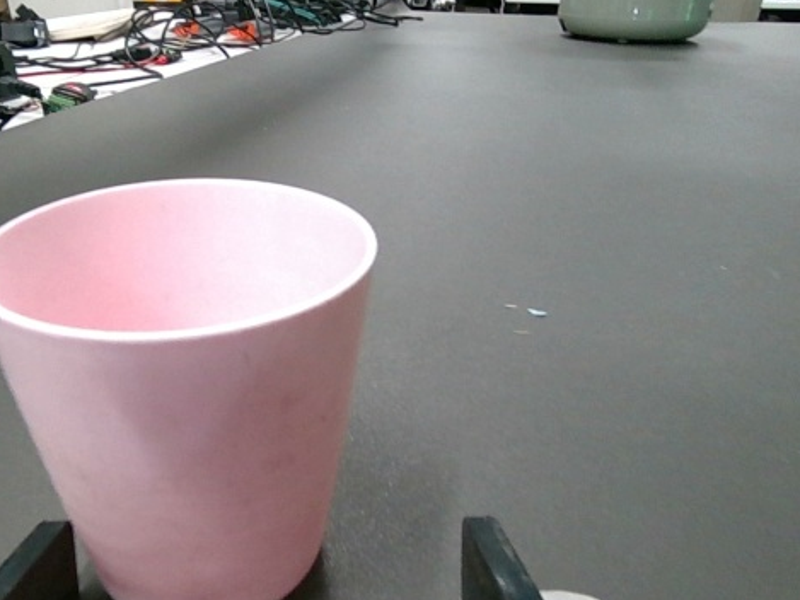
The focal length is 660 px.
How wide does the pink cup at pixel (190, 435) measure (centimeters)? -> 6.5
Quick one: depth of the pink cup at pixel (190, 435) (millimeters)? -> 108
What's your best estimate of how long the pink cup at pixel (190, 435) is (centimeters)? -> 9.8
